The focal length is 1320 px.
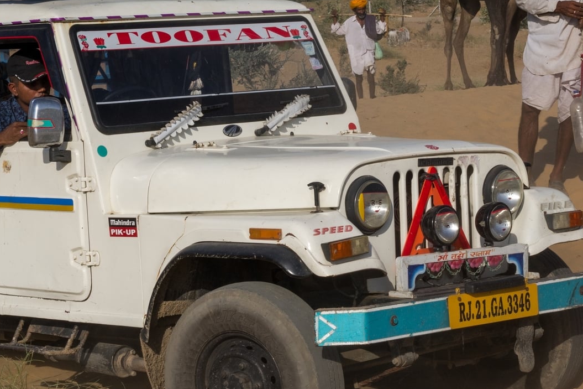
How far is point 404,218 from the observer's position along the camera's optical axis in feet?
17.9

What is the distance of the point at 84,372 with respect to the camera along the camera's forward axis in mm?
7225

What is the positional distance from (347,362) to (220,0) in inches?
84.4

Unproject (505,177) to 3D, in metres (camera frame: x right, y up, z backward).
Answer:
(0.95, 0.08, -5.81)

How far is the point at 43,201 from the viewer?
6135 millimetres

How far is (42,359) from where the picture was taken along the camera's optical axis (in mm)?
7651

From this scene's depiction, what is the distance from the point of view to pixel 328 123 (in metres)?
6.62

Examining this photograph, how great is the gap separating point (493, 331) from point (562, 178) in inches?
167

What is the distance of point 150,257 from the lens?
5.66 m

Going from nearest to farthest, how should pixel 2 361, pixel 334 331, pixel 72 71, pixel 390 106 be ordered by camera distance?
pixel 334 331 → pixel 72 71 → pixel 2 361 → pixel 390 106

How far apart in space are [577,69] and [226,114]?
346 cm

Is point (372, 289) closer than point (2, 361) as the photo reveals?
Yes

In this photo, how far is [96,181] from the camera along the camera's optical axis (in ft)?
19.2

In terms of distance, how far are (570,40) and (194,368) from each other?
439 centimetres

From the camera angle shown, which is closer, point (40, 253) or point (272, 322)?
point (272, 322)

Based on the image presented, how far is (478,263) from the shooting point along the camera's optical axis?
5.52 metres

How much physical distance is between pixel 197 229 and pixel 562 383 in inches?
80.6

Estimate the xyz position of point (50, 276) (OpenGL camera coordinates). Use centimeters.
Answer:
(-112, -38, -617)

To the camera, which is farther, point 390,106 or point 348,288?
point 390,106

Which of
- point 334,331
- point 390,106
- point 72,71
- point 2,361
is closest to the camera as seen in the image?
point 334,331

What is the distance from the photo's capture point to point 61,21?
606cm

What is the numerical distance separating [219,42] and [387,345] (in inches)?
72.9

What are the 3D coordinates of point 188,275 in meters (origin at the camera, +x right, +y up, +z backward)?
(-0.45, -0.36, -5.81)
